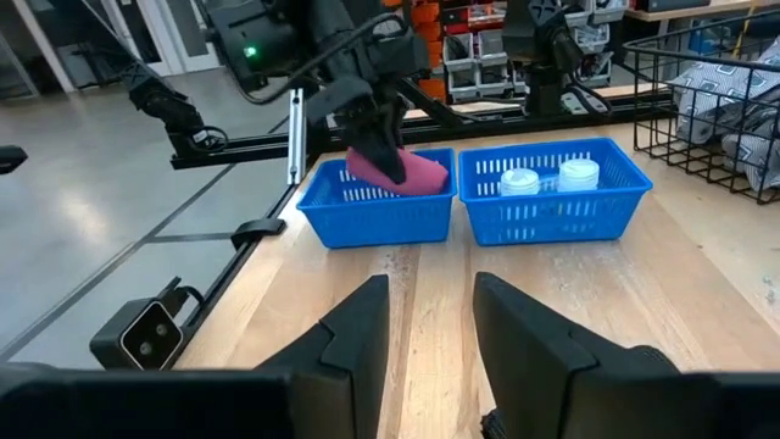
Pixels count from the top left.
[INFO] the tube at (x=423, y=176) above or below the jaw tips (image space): above
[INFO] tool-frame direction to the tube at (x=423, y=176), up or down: down
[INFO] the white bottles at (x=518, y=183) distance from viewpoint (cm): 35
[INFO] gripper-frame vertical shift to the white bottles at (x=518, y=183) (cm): 3 down
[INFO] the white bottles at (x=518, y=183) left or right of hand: right
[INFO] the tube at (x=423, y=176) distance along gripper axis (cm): 28
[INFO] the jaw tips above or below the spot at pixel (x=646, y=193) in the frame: below
